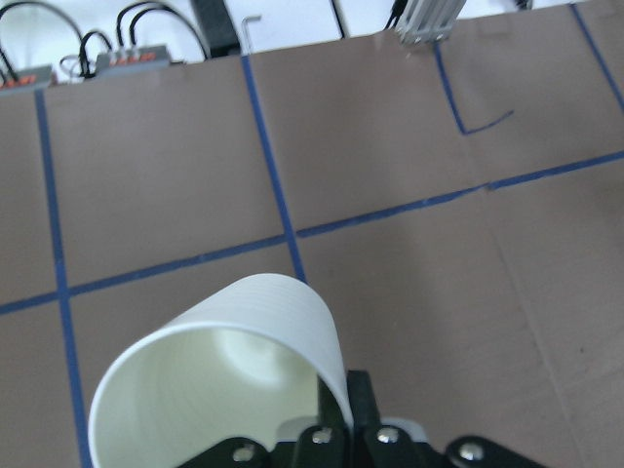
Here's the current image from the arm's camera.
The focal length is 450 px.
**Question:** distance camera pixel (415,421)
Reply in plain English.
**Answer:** It's about 46.6 centimeters away.

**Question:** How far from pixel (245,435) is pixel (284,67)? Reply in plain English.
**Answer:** 48.1 centimeters or so.

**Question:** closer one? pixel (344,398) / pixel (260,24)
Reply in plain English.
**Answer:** It looks like pixel (344,398) is nearer.

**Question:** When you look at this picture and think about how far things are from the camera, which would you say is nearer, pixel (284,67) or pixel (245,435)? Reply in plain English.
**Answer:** Pixel (245,435), it seems.

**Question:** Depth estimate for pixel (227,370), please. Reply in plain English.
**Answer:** Somewhere near 20.3 centimeters.

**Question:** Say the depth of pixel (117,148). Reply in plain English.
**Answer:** Depth: 51.3 centimeters.

